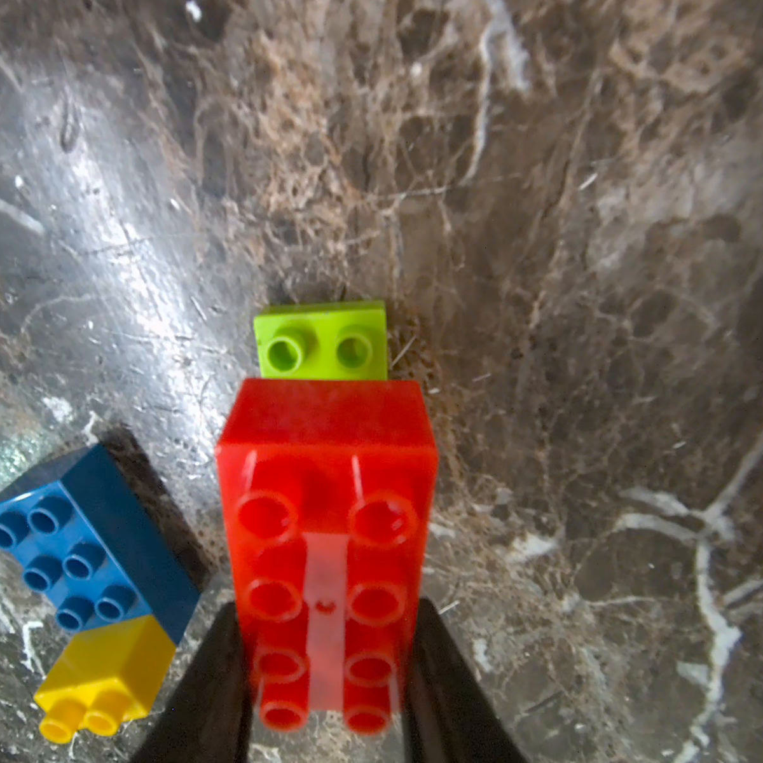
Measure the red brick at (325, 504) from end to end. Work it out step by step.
Real size ≈ 6.4 cm
Endpoints: (323, 710), (327, 380)
Size in the image = √((327 - 323)² + (710 - 380)²) = 330 px
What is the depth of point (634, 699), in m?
0.150
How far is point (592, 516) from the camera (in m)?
0.124
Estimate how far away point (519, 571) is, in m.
0.135
